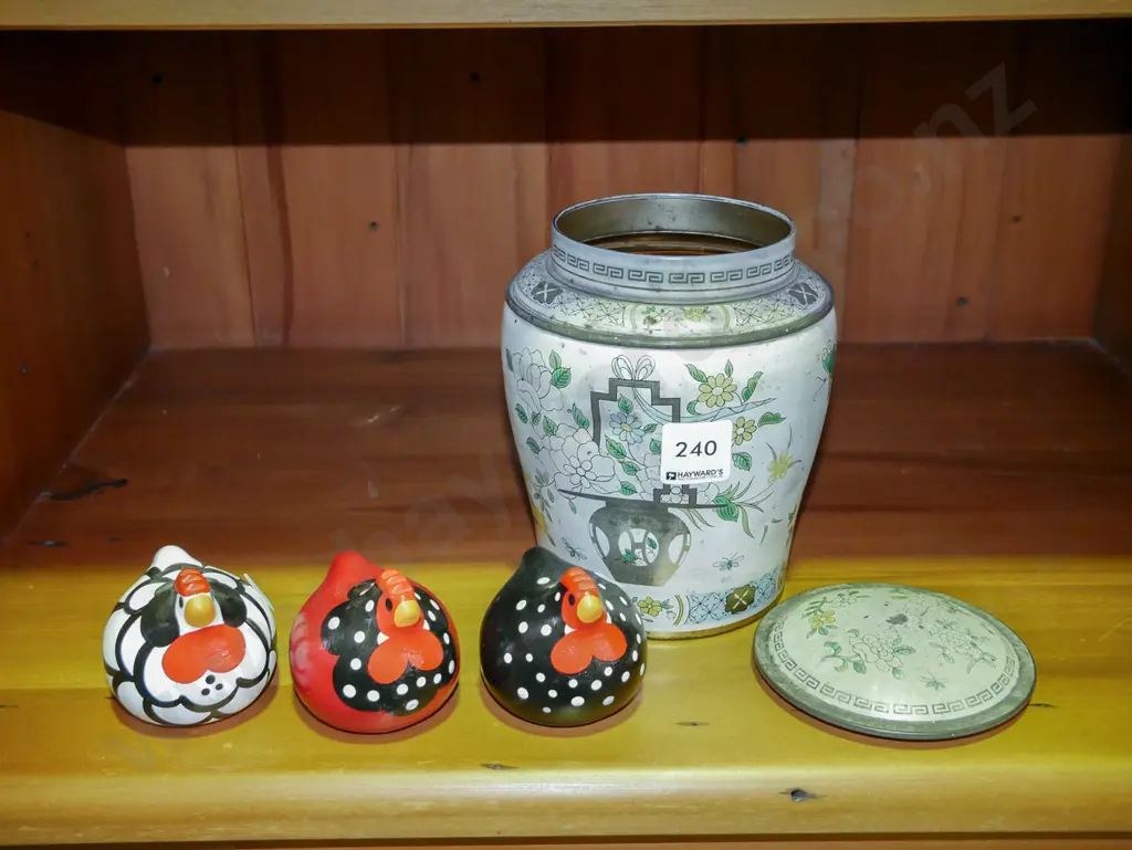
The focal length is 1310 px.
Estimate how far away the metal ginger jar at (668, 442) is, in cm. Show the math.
Edge pixels: (668, 192), (668, 638)
True size ≈ 21.1 cm
Apparent size = 638 − 192 = 446 px
Distance = focal length × true size / apparent size = 1310 × 21.1 / 446 = 62.0 cm
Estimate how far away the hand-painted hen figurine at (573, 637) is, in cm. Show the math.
Edge pixels: (543, 547), (543, 726)
True size ≈ 7.0 cm
Apparent size = 726 − 547 = 179 px
Distance = focal length × true size / apparent size = 1310 × 7.0 / 179 = 51.2 cm
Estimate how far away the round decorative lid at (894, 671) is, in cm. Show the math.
Edge pixels: (754, 639), (1035, 685)
True size ≈ 11.8 cm
Apparent size = √((1035 − 754)² + (685 − 639)²) = 285 px
Distance = focal length × true size / apparent size = 1310 × 11.8 / 285 = 54.2 cm
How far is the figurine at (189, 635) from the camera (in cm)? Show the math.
Edge pixels: (177, 545), (177, 727)
True size ≈ 7.4 cm
Apparent size = 727 − 545 = 182 px
Distance = focal length × true size / apparent size = 1310 × 7.4 / 182 = 53.3 cm
